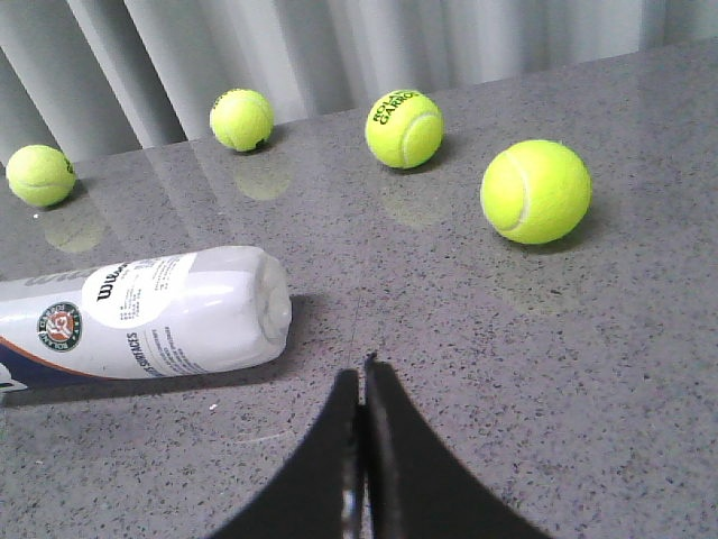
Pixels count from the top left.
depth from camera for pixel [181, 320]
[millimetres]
289 millimeters
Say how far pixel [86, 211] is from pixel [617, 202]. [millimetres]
508 millimeters
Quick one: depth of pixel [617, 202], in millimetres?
378 millimeters
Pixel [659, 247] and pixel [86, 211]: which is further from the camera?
pixel [86, 211]
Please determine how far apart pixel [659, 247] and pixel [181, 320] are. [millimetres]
279 millimeters
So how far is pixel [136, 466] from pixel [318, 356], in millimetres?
114 millimeters
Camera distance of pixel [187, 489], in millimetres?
281 millimeters
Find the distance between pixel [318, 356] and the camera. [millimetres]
332 millimeters
